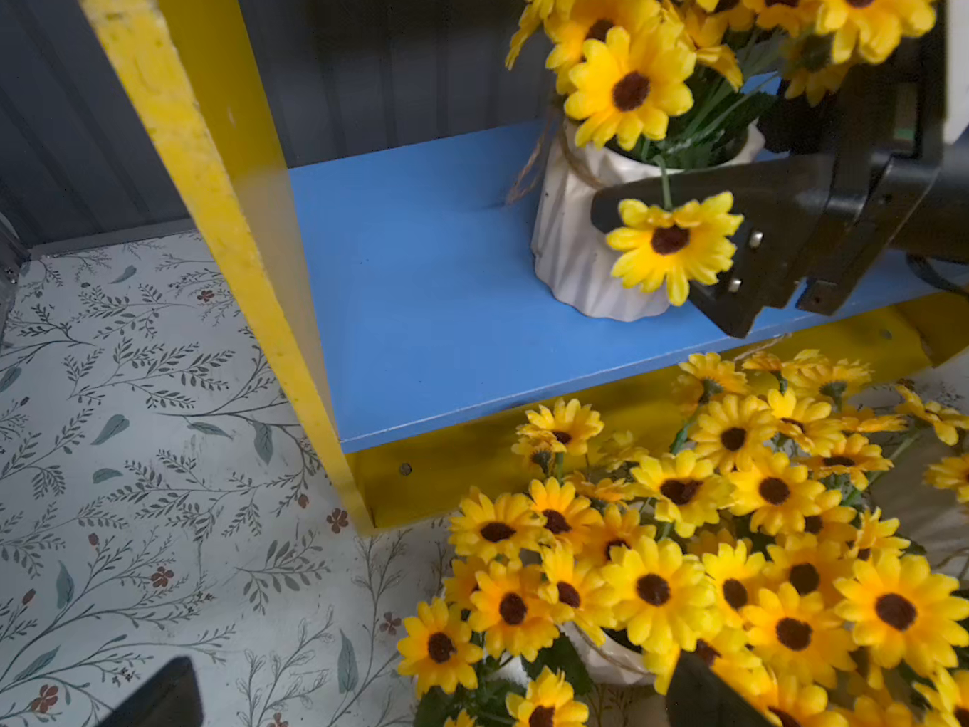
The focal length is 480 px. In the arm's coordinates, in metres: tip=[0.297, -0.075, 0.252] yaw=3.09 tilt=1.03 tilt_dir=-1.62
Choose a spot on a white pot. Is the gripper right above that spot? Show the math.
White pot: at (575, 258)
Where the gripper would land: (436, 705)
Offset right in the picture ≈ 0.073 m
Offset up in the picture ≈ 0.180 m
Picture right, in the arm's axes = (cos(yaw), sin(yaw)) = (cos(3.09), sin(3.09)) = (-0.999, 0.052)
Picture up, in the arm's axes = (-sin(yaw), cos(yaw)) = (-0.052, -0.999)
Move = offset right × picture right + offset up × picture up = 0.073 × (-0.999, 0.052) + 0.180 × (-0.052, -0.999) = (-0.082, -0.176) m
Goal = tip + move = (0.297, -0.075) + (-0.082, -0.176) = (0.215, -0.251) m
Distance to move = √((-0.082)² + (-0.176)²) = 0.194 m
Lined up (within 0.02 m)? 0.194 ≥ 0.02, so no
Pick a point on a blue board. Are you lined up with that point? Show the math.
Blue board: at (452, 342)
Where the gripper would land: (436, 705)
Offset right in the picture ≈ 0.010 m
Offset up in the picture ≈ 0.156 m
Picture right, in the arm's axes = (cos(yaw), sin(yaw)) = (cos(3.09), sin(3.09)) = (-0.999, 0.052)
Picture up, in the arm's axes = (-sin(yaw), cos(yaw)) = (-0.052, -0.999)
Move = offset right × picture right + offset up × picture up = 0.010 × (-0.999, 0.052) + 0.156 × (-0.052, -0.999) = (-0.018, -0.155) m
Goal = tip + move = (0.297, -0.075) + (-0.018, -0.155) = (0.279, -0.230) m
Distance to move = √((-0.018)² + (-0.155)²) = 0.156 m
Lined up (within 0.02 m)? 0.156 ≥ 0.02, so no
